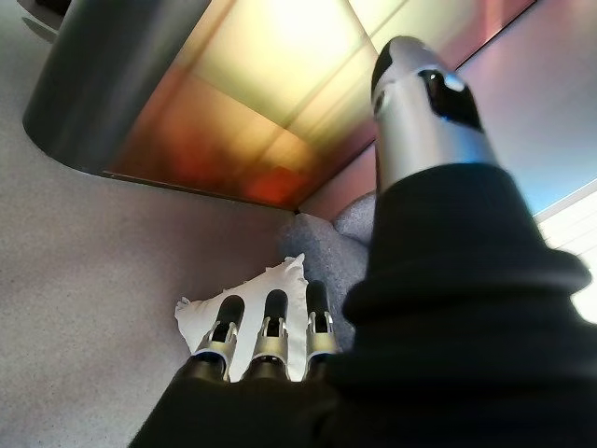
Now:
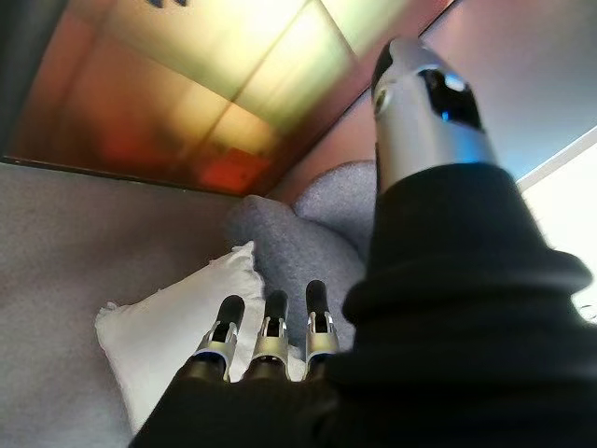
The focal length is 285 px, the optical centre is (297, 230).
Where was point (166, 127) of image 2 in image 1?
[228, 149]
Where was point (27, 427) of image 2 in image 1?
[130, 393]
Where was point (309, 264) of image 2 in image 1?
[351, 276]
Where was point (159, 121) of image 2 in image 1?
[223, 144]
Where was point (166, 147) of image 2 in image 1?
[225, 166]
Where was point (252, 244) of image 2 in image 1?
[303, 256]
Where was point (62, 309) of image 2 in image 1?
[150, 301]
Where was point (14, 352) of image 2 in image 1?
[119, 333]
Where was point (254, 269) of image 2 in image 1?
[304, 278]
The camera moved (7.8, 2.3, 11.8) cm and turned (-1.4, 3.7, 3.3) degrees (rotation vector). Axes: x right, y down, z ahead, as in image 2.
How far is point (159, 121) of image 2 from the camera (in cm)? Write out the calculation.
In image 1: (223, 144)
Lens distortion: small
Without the rotation = (223, 144) rotated by (1.4, -3.7, -3.3) degrees = (197, 140)
Parallax in x = 197 - 159 = 38 px
Pixels from centre = 197 - 297 = -100 px
Depth = (focal length · move right - pixels from centre · move ahead) / parallax = (285 · 7.8 - (-100) · 11.8) / 38 = (2223 - (-1180)) / 38 = 3403 / 38 = 89.6 cm
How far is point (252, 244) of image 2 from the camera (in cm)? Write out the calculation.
In image 1: (303, 256)
Lens distortion: small
Without the rotation = (303, 256) rotated by (1.4, -3.7, -3.3) degrees = (286, 249)
Parallax in x = 286 - 252 = 34 px
Pixels from centre = 286 - 297 = -11 px
Depth = (focal length · move right - pixels from centre · move ahead) / parallax = (285 · 7.8 - (-11) · 11.8) / 34 = (2223 - (-129.8)) / 34 = 2352.8 / 34 = 69.2 cm
